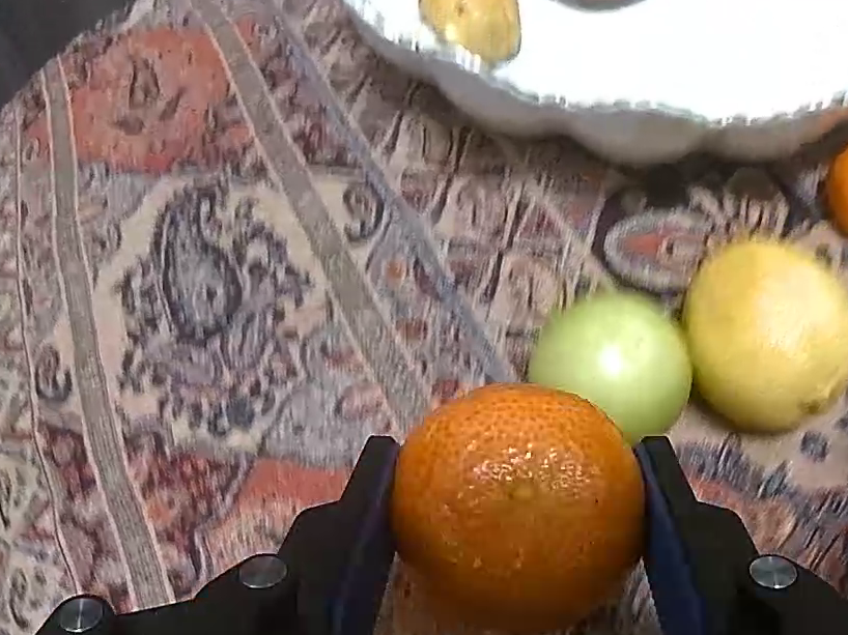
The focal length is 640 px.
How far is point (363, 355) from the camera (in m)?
0.208
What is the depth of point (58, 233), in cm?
23.0
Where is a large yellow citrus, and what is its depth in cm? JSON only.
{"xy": [769, 334], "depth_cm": 16.5}
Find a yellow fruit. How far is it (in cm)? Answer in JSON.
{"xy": [469, 0], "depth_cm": 26.0}
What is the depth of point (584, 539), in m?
0.093
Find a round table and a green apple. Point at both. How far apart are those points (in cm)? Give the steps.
Round table: pixel (192, 249), depth ~ 22.8 cm
Green apple: pixel (606, 358), depth ~ 16.9 cm
Gap in the image plane ~ 15.6 cm
Depth gap = 22.8 - 16.9 = 5.9 cm
Total distance = sqrt(gap in the image plane**2 + depth gap**2) = sqrt(15.6**2 + 5.9**2) = 16.7 cm
